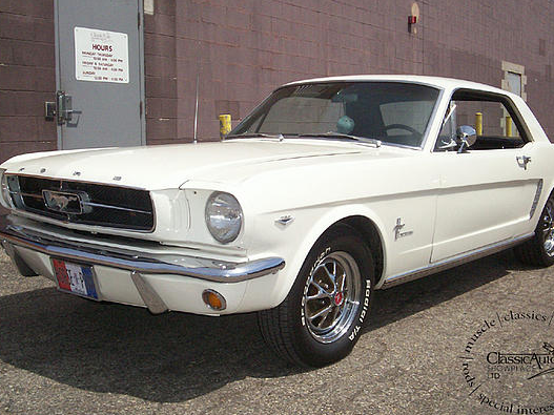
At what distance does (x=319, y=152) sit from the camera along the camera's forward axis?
354 cm

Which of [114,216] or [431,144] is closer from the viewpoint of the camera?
[114,216]

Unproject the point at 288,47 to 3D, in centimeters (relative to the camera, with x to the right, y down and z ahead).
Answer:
(16, -227, 946)

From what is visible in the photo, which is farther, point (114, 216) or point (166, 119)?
point (166, 119)

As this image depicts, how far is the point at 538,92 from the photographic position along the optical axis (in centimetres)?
1978

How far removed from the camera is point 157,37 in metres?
7.56

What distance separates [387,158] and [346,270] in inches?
26.0

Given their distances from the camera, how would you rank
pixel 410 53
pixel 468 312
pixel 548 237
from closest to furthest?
pixel 468 312 → pixel 548 237 → pixel 410 53

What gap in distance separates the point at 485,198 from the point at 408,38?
8991mm

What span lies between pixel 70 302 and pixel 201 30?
4.70 meters

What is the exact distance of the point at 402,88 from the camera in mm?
4200

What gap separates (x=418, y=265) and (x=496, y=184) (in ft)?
3.43

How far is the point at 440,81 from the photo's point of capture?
14.1ft

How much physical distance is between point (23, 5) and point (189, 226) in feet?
14.8

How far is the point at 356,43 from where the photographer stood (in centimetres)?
1100

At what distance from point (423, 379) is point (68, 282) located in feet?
5.53

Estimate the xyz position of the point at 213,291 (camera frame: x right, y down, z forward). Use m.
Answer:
(-0.25, 0.34, 2.68)

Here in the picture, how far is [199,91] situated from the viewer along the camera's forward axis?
26.6 feet

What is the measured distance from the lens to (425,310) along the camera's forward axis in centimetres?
417

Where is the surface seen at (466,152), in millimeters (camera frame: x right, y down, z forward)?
(1177, -340, 4150)

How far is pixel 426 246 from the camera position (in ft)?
12.3

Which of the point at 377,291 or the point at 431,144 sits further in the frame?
the point at 377,291

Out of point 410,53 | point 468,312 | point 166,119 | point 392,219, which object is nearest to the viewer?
point 392,219
